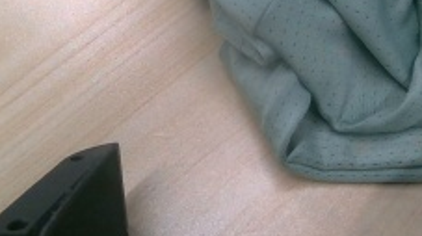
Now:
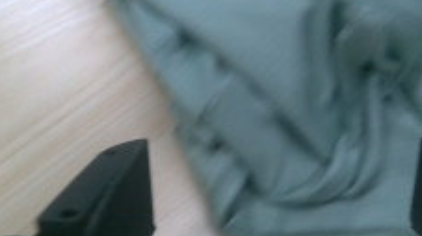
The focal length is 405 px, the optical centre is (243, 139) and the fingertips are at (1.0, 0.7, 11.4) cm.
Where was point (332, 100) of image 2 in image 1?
[410, 10]
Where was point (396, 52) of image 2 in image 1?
out of view
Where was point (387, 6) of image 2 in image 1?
out of view
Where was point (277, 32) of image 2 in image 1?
out of view
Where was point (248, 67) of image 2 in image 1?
out of view
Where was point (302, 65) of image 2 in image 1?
out of view
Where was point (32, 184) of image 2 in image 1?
[61, 115]
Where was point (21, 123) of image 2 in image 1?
[45, 47]
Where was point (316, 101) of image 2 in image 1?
[392, 10]
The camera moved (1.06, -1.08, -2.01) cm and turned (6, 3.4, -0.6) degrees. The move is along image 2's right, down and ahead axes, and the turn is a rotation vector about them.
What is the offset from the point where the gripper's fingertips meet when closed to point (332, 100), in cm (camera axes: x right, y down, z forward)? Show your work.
Same point in image 1: (410, 10)
Lens distortion: small
Without the rotation = (410, 10) rotated by (-6, -3.4, 0.6) degrees = (380, 59)
Parallax in x = 380 − 332 = 48 px
Pixels from centre = 380 − 243 = 137 px
Depth = (focal length × move right − pixels from centre × move ahead) / parallax = (405 × 1.06 − 137 × (-2.01)) / 48 = (429.3 − (-275.37)) / 48 = 704.67 / 48 = 14.7 cm
Right of the camera = (x − centre x) × depth / focal length = (332 − 243) × 14.7 / 405 = 3.2 cm
Down from the camera = (y − centre y) × depth / focal length = (100 − 139) × 14.7 / 405 = -1.4 cm
From the fingertips = (right, down, depth) − fingertips = (3.2, -1.4, 14.7) − (1.0, 0.7, 11.4) = (2.2, -2.1, 3.3) cm
Between the fingers? no
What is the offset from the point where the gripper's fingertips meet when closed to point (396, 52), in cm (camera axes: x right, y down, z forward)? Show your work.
Same point in image 1: out of view, so can't triangulate
Estimated depth ≈ 14.4 cm
Right of the camera = (x − centre x) × depth / focal length = (396 − 243) × 14.4 / 405 = 5.4 cm
Down from the camera = (y − centre y) × depth / focal length = (52 − 139) × 14.4 / 405 = -3.1 cm
From the fingertips = (right, down, depth) − fingertips = (5.4, -3.1, 14.4) − (1.0, 0.7, 11.4) = (4.4, -3.8, 3.0) cm
Between the fingers? no
